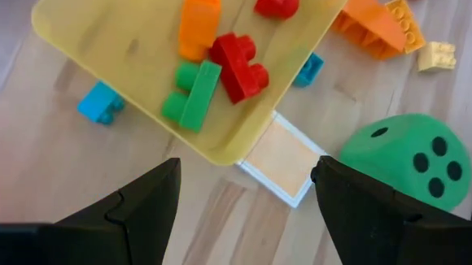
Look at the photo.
To be horizontally centred in the wrist-camera photo, does the yellow tray at (107, 13) need to move right or left?
Right
The teal block at (102, 102) is fixed in place; which horizontal direction should the small green block at (185, 109) be shifted to reach it?
Left
Which direction, right or left, gets the red block at (245, 78) over to the teal block at (102, 102)?
Left
Does the teal block at (102, 102) exceed the width that fits between gripper fingers opened to 5 centimetres? (Y/N)
N
Relative to the photo, should the yellow tray at (107, 13) be pushed down or up so it arrives at the small green block at (185, 109)?
Down
